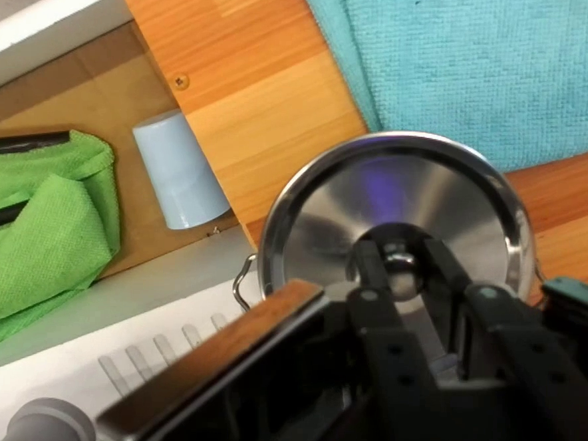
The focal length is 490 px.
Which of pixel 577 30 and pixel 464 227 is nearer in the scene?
pixel 464 227

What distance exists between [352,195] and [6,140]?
0.257m

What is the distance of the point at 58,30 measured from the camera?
252 millimetres

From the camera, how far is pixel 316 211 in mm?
176

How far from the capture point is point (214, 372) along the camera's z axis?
3.74 inches

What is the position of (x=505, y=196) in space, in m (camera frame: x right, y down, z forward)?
(0.074, -0.008, 0.167)

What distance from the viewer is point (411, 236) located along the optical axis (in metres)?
0.171

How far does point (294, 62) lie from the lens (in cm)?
21.9

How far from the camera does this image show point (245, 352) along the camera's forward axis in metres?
0.101

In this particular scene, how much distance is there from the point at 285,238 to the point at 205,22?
4.21 inches

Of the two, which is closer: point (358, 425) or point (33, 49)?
point (358, 425)

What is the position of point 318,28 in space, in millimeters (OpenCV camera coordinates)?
(11, -84, 214)

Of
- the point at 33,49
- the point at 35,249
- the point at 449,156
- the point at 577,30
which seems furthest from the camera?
the point at 35,249

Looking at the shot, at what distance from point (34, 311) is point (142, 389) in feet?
0.991

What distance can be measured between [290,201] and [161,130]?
146 millimetres

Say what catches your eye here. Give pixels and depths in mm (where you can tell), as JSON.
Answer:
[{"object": "wire handle", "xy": [237, 287]}, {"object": "silver lid", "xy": [387, 187], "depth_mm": 171}, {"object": "blue cloth", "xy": [537, 68], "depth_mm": 204}]

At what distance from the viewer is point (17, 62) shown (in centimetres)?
28.1

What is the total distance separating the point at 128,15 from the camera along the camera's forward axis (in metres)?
0.281
